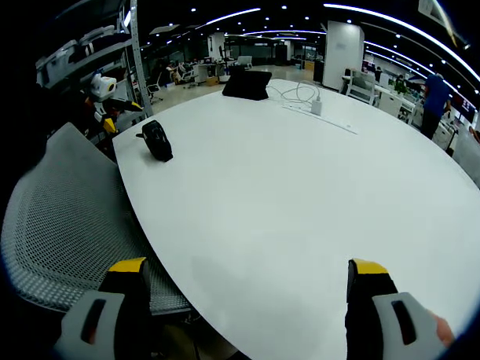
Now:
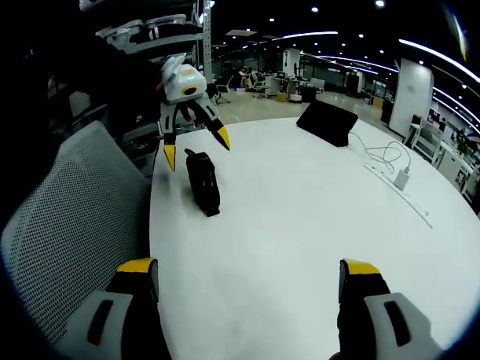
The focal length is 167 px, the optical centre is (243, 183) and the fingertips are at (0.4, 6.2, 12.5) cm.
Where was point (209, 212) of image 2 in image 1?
[165, 159]
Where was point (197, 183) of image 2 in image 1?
[151, 139]
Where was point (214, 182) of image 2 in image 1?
[164, 137]
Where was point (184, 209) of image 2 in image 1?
[145, 164]
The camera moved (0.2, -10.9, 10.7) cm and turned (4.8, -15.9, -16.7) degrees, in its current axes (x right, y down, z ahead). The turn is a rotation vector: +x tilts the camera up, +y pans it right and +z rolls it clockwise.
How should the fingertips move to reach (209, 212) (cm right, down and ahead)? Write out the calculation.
Match in image 1: (165, 159)
Lens distortion: too large to triangulate
Depth by eye ~ 28.4 cm
Right of the camera ~ -6.0 cm
Down from the camera ~ 5.0 cm
Offset = (right, down, depth) - fingertips = (-6.0, 5.0, 28.4) - (0.4, 6.2, 12.5) = (-6.4, -1.2, 15.9) cm
Between the fingers? no
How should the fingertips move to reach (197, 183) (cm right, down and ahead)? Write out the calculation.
Match in image 1: (151, 139)
Lens distortion: too large to triangulate
Depth by eye ~ 27.0 cm
Right of the camera ~ -7.6 cm
Down from the camera ~ 0.0 cm
Offset = (right, down, depth) - fingertips = (-7.6, 0.0, 27.0) - (0.4, 6.2, 12.5) = (-8.0, -6.2, 14.5) cm
Between the fingers? no
